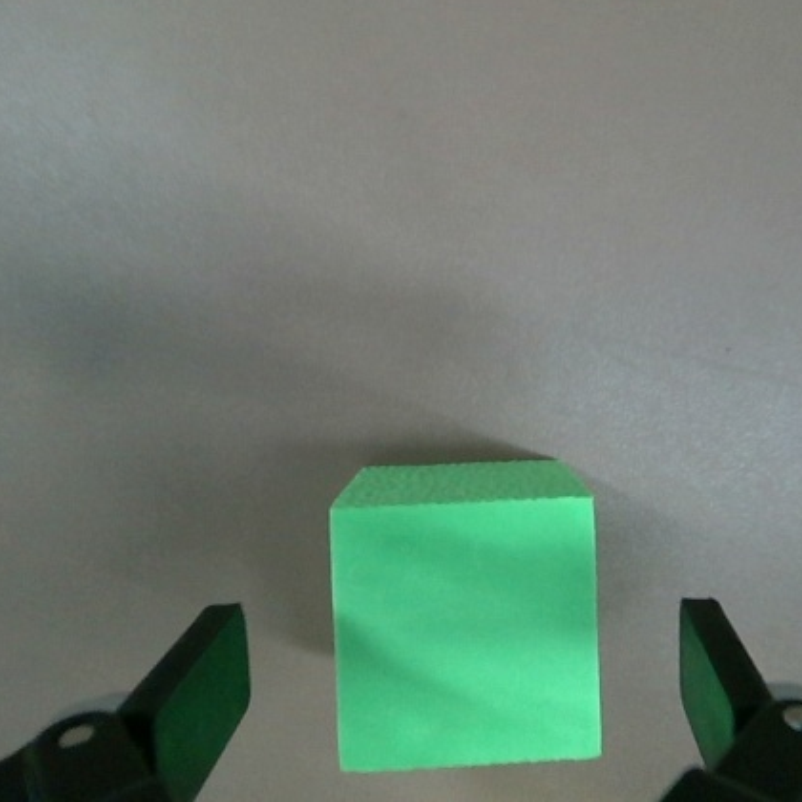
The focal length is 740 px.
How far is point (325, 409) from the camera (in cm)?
22.3
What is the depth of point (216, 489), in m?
0.220
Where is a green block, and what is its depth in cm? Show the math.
Pixel: (463, 562)
Opposite edges: (335, 620), (595, 610)
Size in the image = √((595 - 335)² + (620 - 610)²) = 260 px
Actual size ≈ 5.9 cm
Distance = focal length × actual size / size in the image = 740 × 5.9 / 260 = 16.8 cm
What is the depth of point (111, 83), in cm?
21.8
